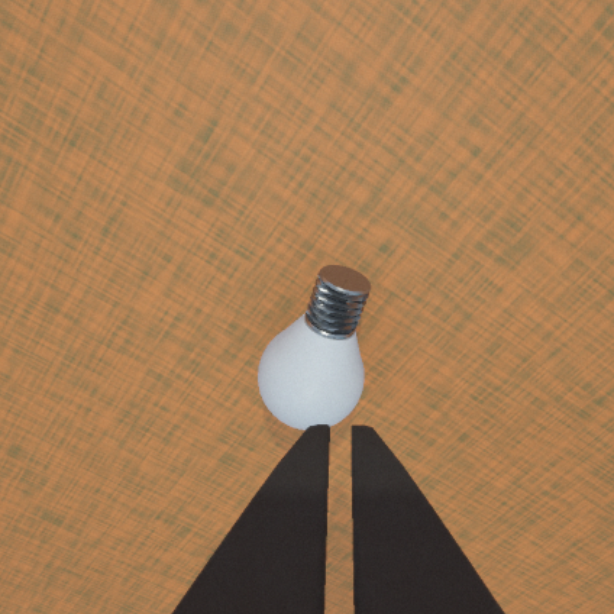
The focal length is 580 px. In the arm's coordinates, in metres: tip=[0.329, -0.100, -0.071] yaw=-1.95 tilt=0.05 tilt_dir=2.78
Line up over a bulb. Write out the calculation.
Bulb: pixel (317, 355)
Going straight down, the gripper lands at: (340, 365)
Offset right in the picture ≈ -0.006 m
Offset up in the picture ≈ 0.003 m
Picture right, in the arm's axes = (cos(yaw), sin(yaw)) = (cos(-1.95), sin(-1.95)) = (-0.370, -0.929)
Picture up, in the arm's axes = (-sin(yaw), cos(yaw)) = (0.929, -0.370)
Move = offset right × picture right + offset up × picture up = -0.006 × (-0.370, -0.929) + 0.003 × (0.929, -0.370) = (0.005, 0.004) m
New position = tip + move = (0.329, -0.100) + (0.005, 0.004) = (0.334, -0.096) m
Distance to move = √(0.005² + 0.004²) = 0.006 m
Lined up already (within 0.02 m)? 0.006 < 0.02, so yes
